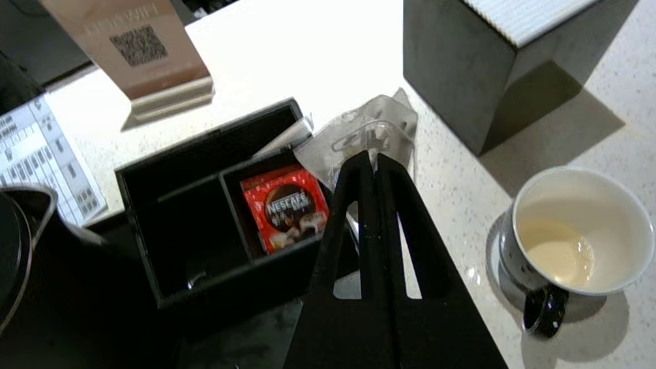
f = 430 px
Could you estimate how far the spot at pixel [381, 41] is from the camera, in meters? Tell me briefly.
The spot at pixel [381, 41] appears at a camera distance of 0.496 m.
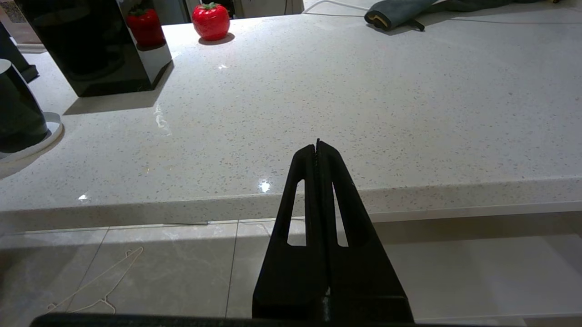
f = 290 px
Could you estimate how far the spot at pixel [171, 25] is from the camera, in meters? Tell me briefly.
The spot at pixel [171, 25] appears at a camera distance of 0.715 m.
